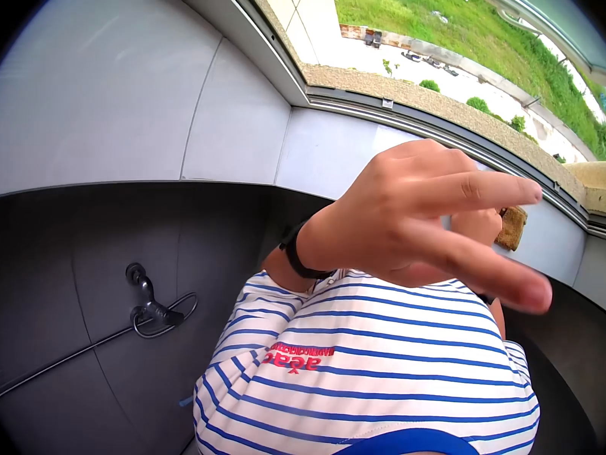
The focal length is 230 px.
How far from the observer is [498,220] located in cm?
26.4

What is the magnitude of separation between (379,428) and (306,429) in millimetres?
52

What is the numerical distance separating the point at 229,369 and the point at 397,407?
0.484ft

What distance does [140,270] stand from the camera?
0.527 meters

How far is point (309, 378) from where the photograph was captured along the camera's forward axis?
0.505 ft

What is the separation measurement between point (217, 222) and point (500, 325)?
38.21 inches

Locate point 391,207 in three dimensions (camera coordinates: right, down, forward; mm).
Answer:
(47, -11, 118)

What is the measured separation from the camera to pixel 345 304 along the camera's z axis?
21.1 cm

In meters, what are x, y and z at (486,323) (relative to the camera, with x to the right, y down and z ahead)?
(0.197, 0.099, 0.176)

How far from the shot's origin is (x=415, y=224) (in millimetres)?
105

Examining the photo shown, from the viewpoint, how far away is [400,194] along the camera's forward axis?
0.376ft

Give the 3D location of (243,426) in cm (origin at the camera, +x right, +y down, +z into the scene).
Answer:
(-4.7, 15.0, 12.5)

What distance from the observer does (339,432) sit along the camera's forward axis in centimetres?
11.3

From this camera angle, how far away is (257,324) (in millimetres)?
227

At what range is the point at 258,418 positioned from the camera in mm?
131

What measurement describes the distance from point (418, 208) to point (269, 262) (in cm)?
23.8
